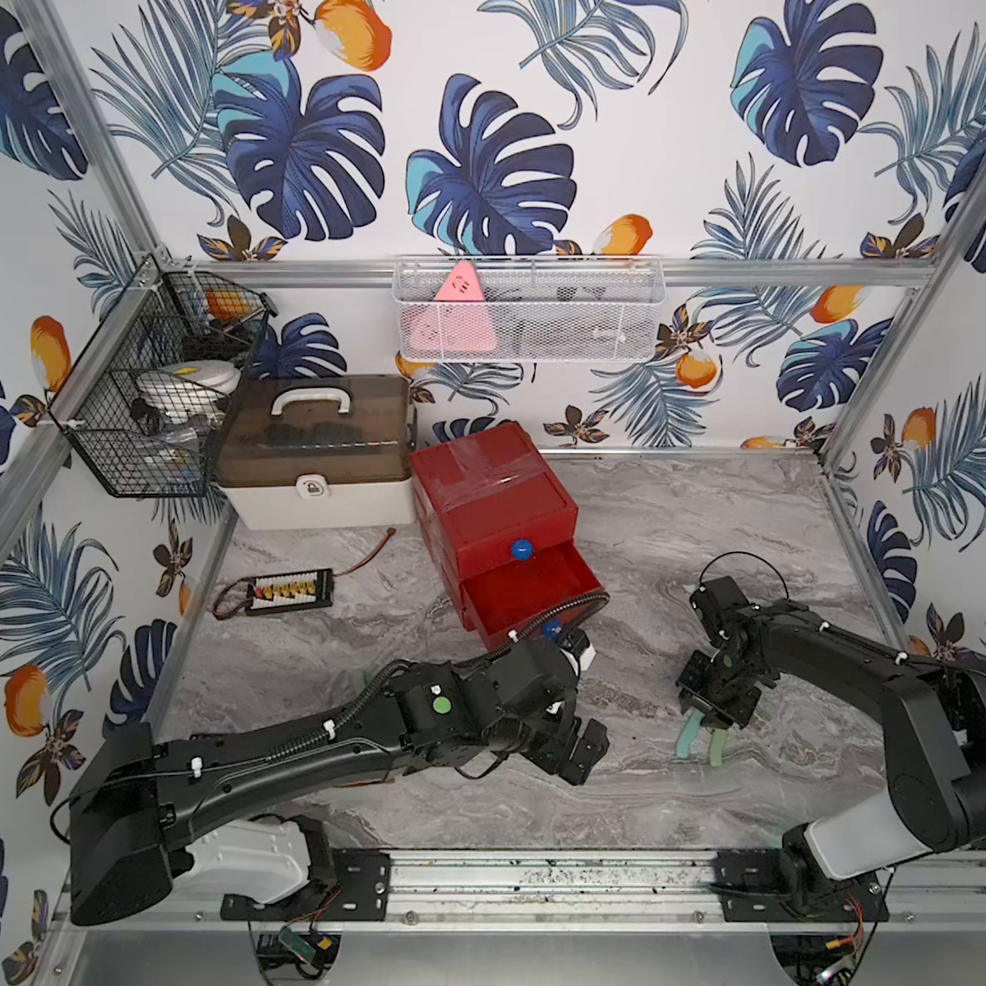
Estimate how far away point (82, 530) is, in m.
0.793
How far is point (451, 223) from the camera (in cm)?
91.2
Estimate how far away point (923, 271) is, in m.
0.954
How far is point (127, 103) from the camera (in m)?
0.785
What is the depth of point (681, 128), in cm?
80.8
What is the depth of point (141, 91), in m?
0.774
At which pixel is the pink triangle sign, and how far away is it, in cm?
(463, 287), 90.1 cm
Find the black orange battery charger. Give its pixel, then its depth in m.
(289, 592), 1.012 m
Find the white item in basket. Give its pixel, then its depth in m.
(195, 393), 0.817 m
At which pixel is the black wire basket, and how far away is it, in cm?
(148, 412), 86.2 cm
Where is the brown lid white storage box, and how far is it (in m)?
(291, 453), 0.989 m
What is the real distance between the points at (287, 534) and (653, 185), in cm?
82.2
